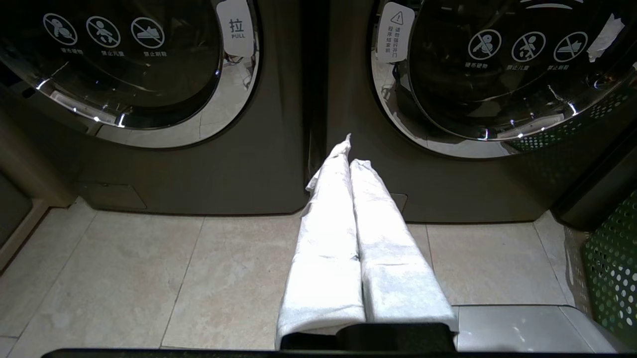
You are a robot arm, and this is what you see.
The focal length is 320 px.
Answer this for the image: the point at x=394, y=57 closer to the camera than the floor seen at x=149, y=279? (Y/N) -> Y
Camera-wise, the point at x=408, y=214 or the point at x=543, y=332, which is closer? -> point at x=543, y=332
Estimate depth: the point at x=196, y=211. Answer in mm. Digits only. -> 977
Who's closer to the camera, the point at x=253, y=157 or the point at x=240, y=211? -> point at x=253, y=157
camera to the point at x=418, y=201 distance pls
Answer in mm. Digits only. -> 905
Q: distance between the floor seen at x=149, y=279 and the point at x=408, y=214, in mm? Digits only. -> 730
